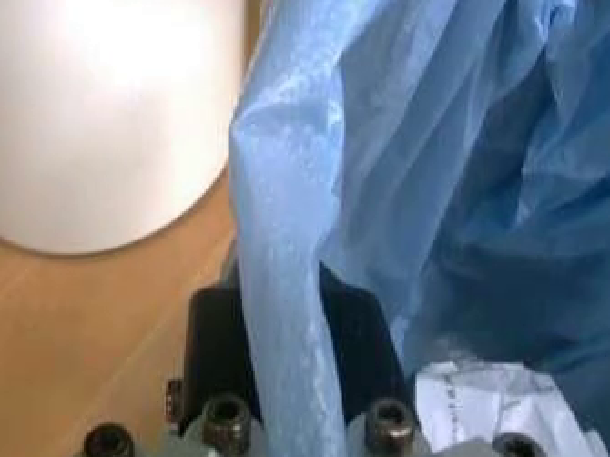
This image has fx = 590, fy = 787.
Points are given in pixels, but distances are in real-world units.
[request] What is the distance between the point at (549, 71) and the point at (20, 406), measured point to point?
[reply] The Euclidean distance from the point at (549, 71) to the point at (20, 406) measures 18.3 inches.
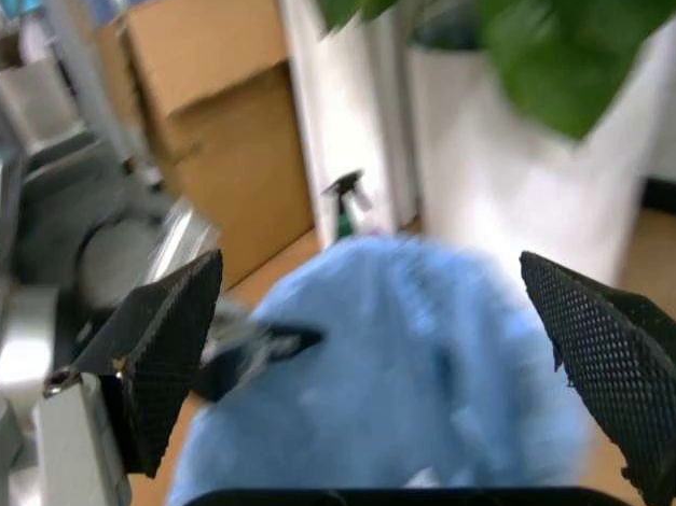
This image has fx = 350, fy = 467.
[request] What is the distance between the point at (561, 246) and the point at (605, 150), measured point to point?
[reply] The Euclidean distance from the point at (561, 246) to the point at (605, 150) measures 4.6 inches.
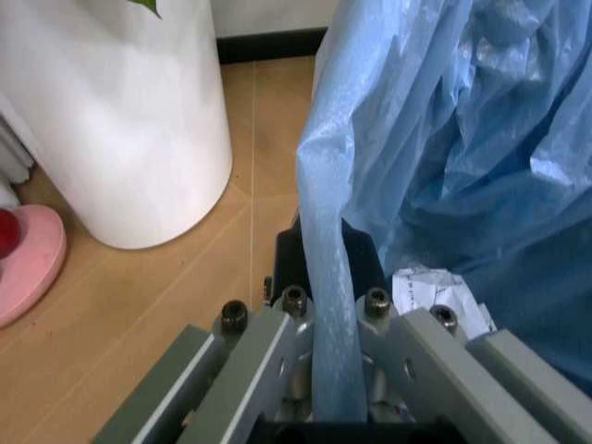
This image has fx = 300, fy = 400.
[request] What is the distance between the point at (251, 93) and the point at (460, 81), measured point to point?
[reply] The Euclidean distance from the point at (251, 93) to the point at (460, 81) measures 29.8 inches.
